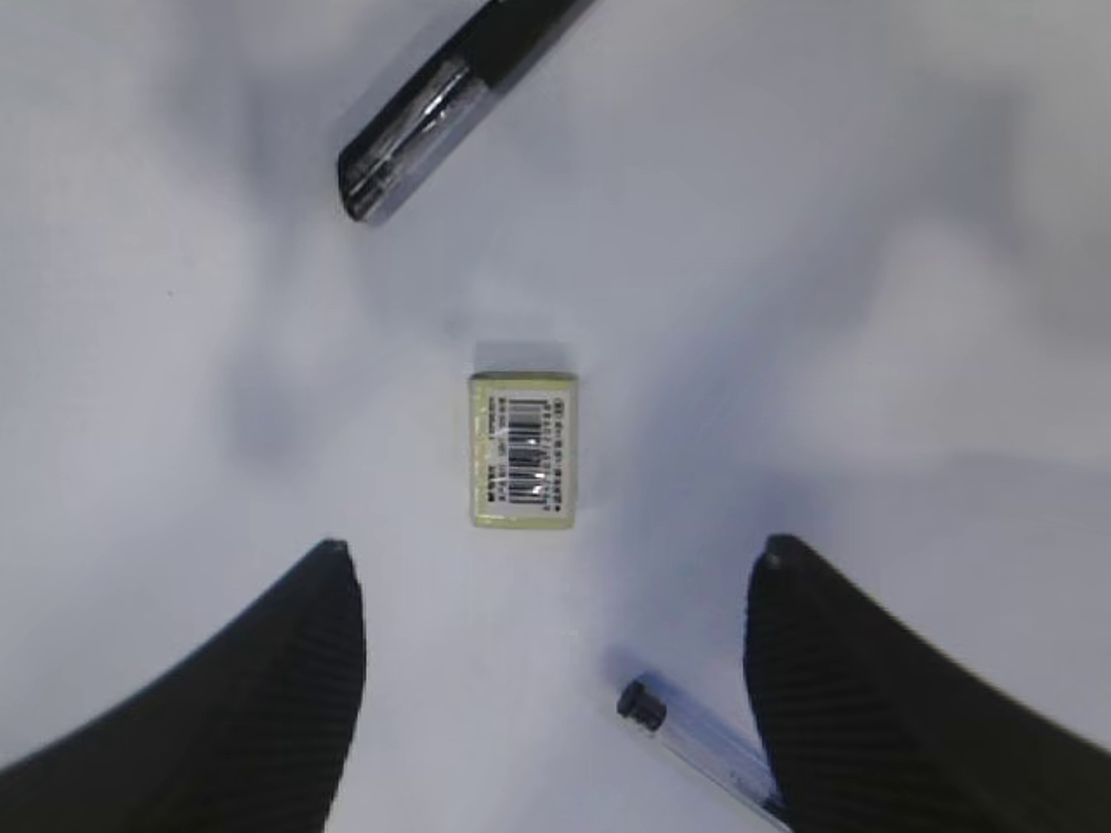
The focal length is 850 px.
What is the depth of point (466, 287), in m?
0.181
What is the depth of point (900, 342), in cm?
17.6
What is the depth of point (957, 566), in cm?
18.3
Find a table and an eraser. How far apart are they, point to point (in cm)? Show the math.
Table: pixel (903, 346), depth: about 17.6 cm
Eraser: pixel (523, 448), depth: about 17.4 cm
Difference in the image plane: about 8.1 cm
Depth difference = 17.6 - 17.4 = 0.2 cm
Total distance = sqrt(difference in the image plane^2 + depth difference^2) = sqrt(8.1^2 + 0.2^2) = 8.1 cm
